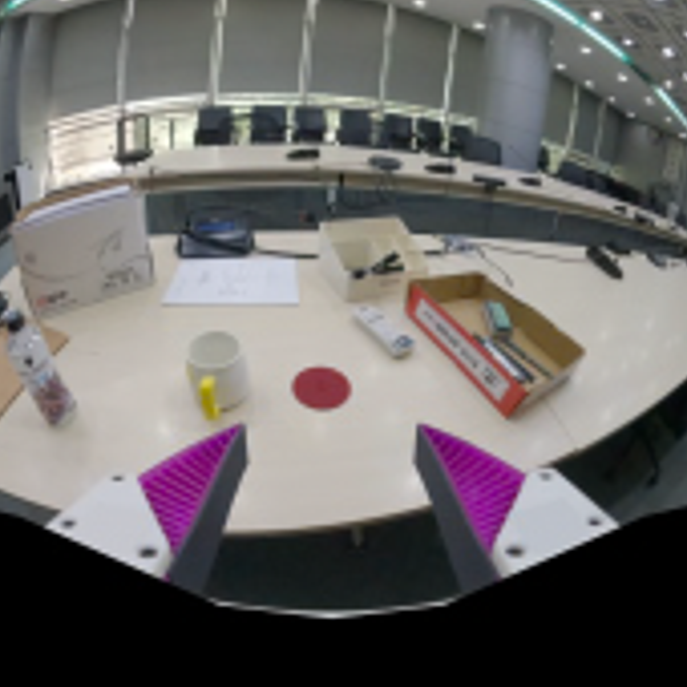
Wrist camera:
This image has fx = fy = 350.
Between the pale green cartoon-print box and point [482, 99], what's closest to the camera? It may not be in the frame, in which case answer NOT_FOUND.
NOT_FOUND
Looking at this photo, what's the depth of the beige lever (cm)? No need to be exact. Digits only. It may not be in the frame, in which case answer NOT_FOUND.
NOT_FOUND
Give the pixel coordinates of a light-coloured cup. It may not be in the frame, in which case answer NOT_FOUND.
[216, 373]
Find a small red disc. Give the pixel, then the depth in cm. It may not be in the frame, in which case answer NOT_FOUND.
[321, 385], 56 cm
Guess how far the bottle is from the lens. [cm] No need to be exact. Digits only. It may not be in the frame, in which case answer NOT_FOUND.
35
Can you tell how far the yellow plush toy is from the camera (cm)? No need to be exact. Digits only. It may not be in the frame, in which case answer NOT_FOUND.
NOT_FOUND
